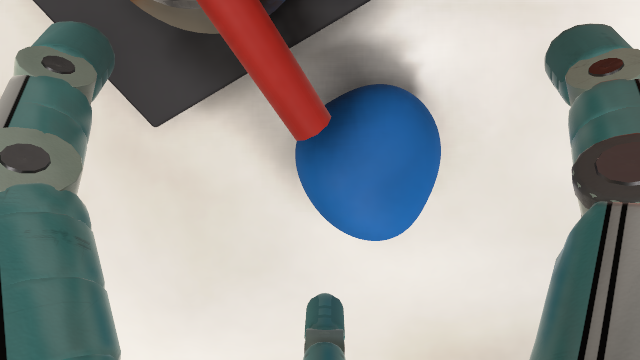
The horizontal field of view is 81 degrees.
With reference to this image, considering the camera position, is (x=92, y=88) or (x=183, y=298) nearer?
(x=92, y=88)

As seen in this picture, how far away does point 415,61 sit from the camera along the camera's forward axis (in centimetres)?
18.9

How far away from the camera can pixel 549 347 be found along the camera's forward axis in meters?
0.053

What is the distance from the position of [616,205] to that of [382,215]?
4.01 inches

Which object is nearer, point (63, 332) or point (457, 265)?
point (63, 332)

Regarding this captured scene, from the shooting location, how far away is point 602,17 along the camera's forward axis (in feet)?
0.573

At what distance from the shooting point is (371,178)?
0.500 ft

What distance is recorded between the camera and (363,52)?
0.187m

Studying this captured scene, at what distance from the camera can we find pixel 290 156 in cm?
22.5

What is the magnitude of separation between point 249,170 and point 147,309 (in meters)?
0.182

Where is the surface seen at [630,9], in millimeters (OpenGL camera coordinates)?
(142, 78, -173)

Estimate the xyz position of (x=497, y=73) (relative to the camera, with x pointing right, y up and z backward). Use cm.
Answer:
(9.1, 5.4, -19.2)

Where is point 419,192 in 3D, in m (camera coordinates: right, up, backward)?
(0.044, -0.005, -0.165)

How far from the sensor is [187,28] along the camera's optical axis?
5.46 inches

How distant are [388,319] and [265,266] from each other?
0.400 ft

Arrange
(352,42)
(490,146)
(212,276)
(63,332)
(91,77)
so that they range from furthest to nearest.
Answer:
1. (212,276)
2. (490,146)
3. (352,42)
4. (91,77)
5. (63,332)

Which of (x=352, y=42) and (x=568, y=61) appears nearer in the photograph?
(x=568, y=61)

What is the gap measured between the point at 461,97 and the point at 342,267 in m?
0.151

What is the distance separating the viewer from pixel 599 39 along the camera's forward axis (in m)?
0.094

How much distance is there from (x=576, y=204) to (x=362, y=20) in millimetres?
185

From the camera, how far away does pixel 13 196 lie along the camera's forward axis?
6.0 cm

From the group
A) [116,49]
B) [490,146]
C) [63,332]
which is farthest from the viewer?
[490,146]

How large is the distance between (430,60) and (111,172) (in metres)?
0.199
